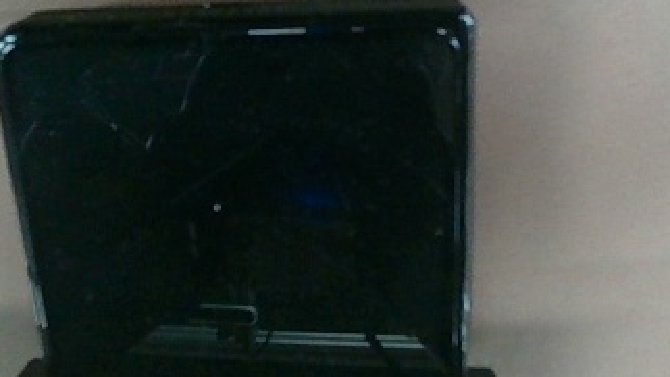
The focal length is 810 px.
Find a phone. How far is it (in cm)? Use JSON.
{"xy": [240, 173], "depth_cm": 12.4}
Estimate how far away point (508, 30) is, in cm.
13.1
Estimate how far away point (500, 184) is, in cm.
14.0
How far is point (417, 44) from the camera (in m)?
0.12
